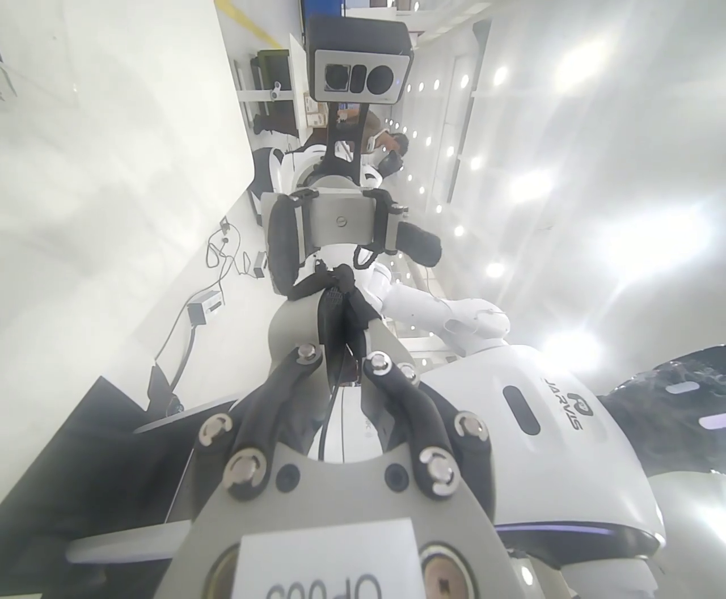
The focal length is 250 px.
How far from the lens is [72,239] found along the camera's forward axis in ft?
0.709

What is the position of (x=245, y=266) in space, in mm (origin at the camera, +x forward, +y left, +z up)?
(2131, 877, 264)

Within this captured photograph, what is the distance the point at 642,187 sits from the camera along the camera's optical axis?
292.3cm

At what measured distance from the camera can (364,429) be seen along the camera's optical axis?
1.275 feet

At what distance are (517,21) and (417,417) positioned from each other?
21.058 feet

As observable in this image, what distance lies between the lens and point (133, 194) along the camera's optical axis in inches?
11.04

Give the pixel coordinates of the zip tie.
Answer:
[326,425]

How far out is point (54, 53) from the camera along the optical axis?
208 mm

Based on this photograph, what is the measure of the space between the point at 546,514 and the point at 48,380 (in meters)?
0.525

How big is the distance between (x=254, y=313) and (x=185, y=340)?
2.901 ft

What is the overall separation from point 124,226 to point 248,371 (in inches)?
76.04

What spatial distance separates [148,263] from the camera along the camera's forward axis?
0.975 feet

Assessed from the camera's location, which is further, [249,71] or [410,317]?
[249,71]

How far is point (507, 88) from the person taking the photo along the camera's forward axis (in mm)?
4240

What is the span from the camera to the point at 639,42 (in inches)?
110.79

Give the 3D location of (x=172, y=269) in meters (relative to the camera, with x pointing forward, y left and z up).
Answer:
(0.337, 0.236, 0.037)

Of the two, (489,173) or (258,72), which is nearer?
(258,72)

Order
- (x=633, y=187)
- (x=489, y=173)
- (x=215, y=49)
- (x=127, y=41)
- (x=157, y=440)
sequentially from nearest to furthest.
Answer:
(x=127, y=41) → (x=215, y=49) → (x=157, y=440) → (x=633, y=187) → (x=489, y=173)
